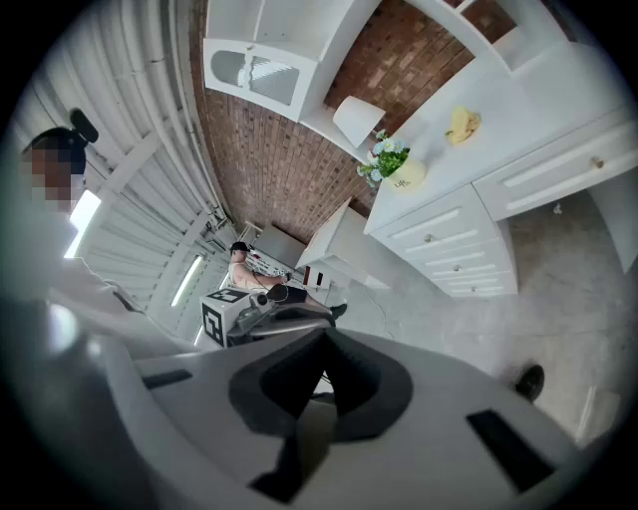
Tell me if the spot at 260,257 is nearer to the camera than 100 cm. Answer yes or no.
No
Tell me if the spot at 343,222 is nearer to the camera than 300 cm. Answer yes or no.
Yes
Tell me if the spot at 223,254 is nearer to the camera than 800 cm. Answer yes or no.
Yes
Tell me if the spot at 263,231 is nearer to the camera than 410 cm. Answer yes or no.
Yes
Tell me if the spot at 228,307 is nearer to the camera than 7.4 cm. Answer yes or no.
No
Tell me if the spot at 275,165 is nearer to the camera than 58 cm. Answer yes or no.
No
